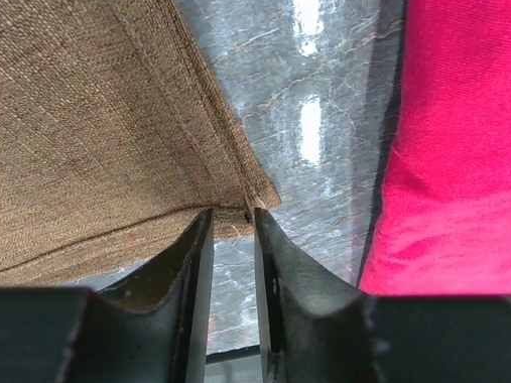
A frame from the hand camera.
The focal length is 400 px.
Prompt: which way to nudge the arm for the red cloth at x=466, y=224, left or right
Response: right

